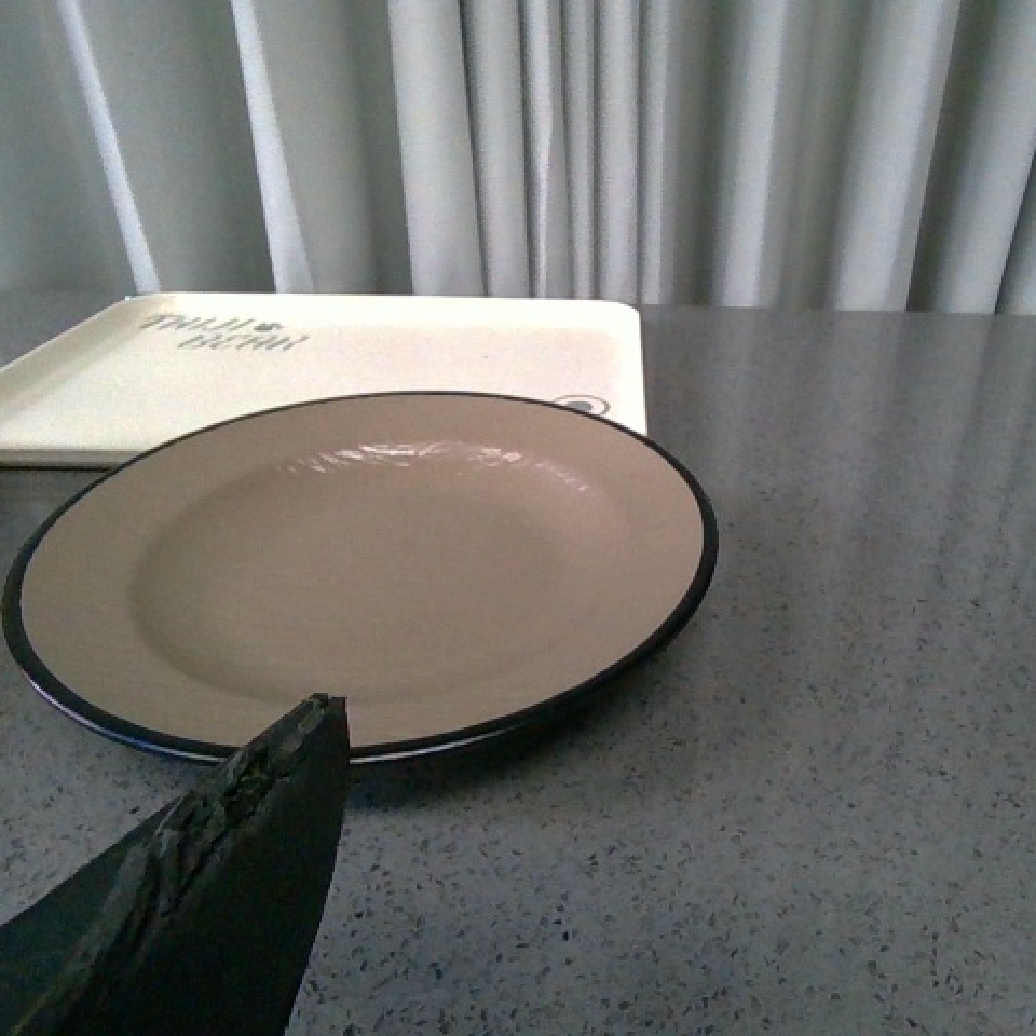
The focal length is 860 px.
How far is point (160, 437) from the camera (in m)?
0.47
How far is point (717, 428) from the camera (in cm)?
49.2
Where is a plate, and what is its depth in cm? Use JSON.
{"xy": [439, 560], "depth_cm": 33.5}
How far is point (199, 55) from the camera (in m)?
0.64
